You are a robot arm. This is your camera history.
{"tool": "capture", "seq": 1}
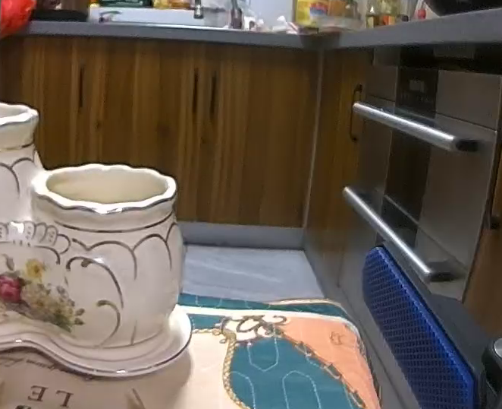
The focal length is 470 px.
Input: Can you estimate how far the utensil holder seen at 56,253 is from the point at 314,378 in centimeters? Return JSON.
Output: {"value_cm": 17.4}
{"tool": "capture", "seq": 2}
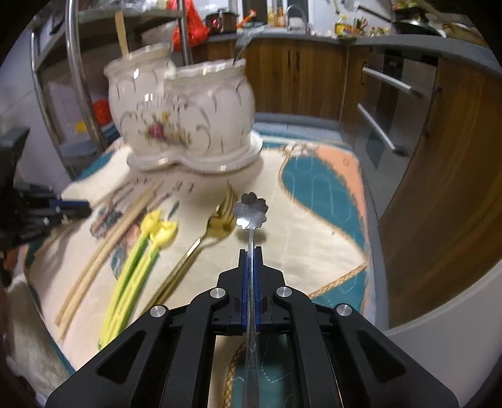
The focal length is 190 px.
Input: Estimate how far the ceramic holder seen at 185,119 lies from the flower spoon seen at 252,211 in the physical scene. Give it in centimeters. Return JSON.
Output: {"value_cm": 9.9}
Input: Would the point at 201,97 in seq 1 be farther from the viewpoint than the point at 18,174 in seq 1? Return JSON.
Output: {"value": true}
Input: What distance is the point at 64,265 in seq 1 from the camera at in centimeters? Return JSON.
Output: {"value_cm": 22.1}
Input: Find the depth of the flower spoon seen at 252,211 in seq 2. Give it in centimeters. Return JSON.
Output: {"value_cm": 14.1}
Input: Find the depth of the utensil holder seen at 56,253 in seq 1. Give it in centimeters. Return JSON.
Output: {"value_cm": 22.2}
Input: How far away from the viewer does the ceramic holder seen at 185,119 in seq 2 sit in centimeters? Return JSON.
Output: {"value_cm": 15.0}
